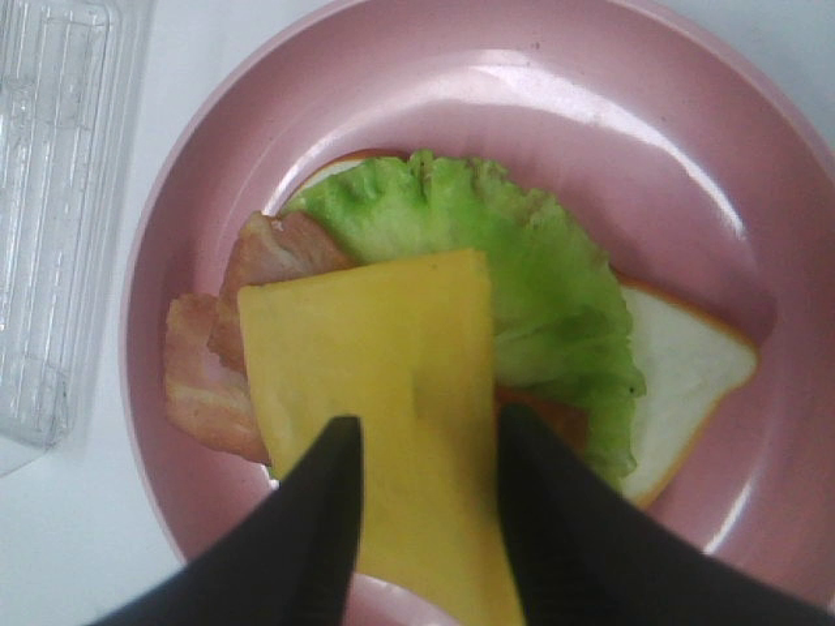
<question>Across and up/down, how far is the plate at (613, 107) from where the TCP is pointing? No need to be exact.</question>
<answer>right by 54 mm; up by 55 mm</answer>
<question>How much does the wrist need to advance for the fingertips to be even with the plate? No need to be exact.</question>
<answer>about 78 mm</answer>
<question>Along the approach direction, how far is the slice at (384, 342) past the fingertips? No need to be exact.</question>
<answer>about 11 mm</answer>
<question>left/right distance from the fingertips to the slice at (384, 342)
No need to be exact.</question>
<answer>left by 6 mm</answer>
